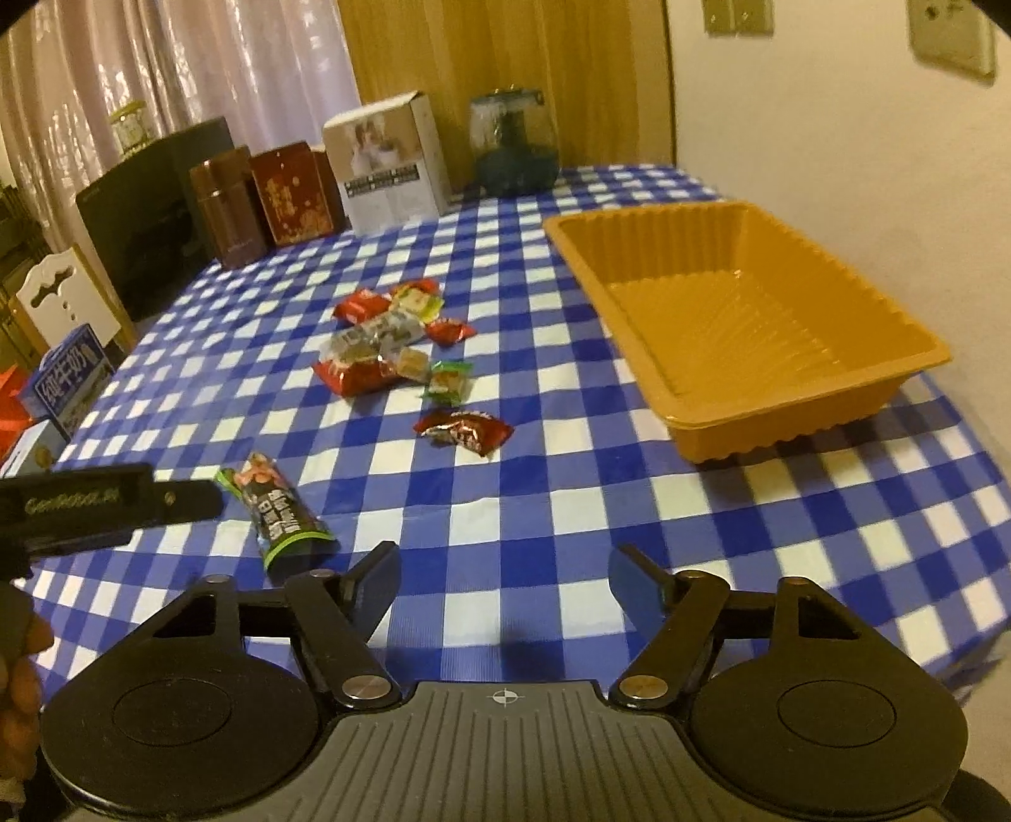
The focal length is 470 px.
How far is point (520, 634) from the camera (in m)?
0.200
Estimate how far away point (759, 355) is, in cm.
31.1
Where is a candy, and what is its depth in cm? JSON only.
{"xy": [464, 430], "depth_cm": 28.9}
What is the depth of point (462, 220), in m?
0.595
